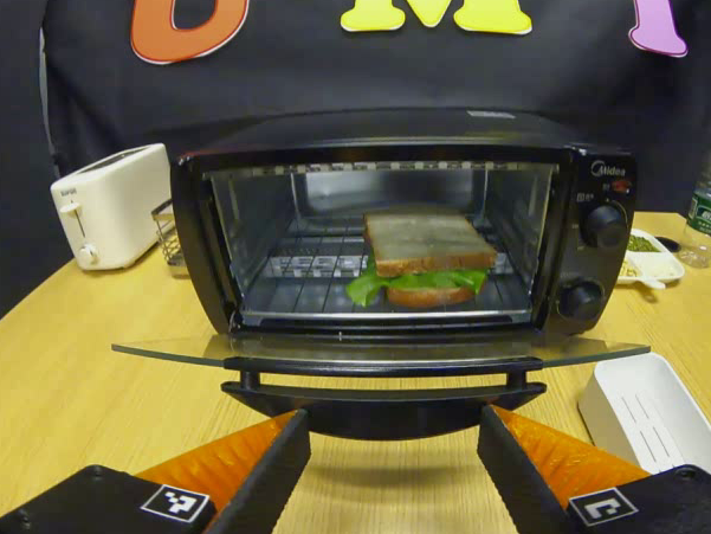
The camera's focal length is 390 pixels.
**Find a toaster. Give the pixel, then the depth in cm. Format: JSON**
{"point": [110, 205], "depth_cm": 41}

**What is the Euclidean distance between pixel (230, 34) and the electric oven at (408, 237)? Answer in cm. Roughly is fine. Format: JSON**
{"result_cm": 54}

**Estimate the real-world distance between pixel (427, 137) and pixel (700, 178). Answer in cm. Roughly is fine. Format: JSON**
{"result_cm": 39}

